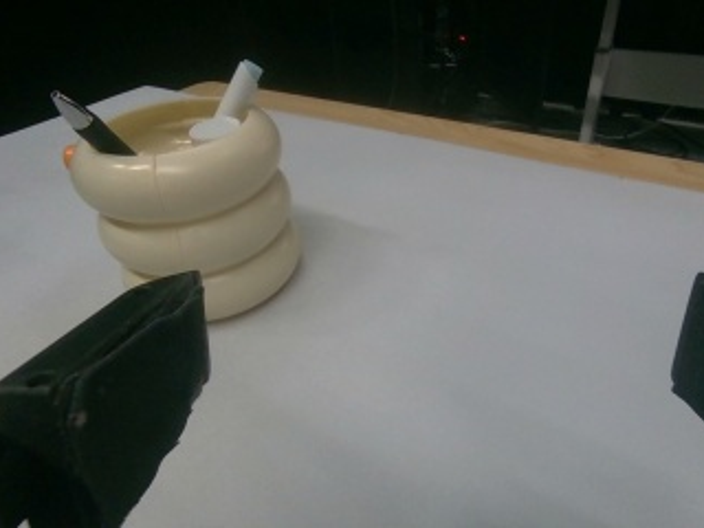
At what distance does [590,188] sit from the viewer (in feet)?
1.146

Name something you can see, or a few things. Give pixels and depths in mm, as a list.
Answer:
- white pen (236, 89): 250 mm
- dark pen (86, 124): 211 mm

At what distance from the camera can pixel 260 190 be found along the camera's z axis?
24.7cm

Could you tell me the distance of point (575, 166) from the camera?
42.0 cm

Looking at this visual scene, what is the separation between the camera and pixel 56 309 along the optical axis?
0.299 meters

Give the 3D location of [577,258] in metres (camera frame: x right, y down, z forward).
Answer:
(0.140, -0.003, 0.286)

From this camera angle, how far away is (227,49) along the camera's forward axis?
1.361 m

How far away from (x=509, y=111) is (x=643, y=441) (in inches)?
74.10

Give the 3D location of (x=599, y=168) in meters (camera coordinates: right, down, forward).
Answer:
(0.223, -0.086, 0.412)

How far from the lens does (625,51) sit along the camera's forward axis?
1.423m

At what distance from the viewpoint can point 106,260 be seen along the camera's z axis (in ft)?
1.098

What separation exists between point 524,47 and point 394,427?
1.766m

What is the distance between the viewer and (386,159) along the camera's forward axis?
0.419m

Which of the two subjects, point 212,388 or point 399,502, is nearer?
point 399,502

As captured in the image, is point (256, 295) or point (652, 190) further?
point (652, 190)

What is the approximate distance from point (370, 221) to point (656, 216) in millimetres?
198

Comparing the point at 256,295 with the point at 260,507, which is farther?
the point at 256,295

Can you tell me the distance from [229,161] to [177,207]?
0.032 metres
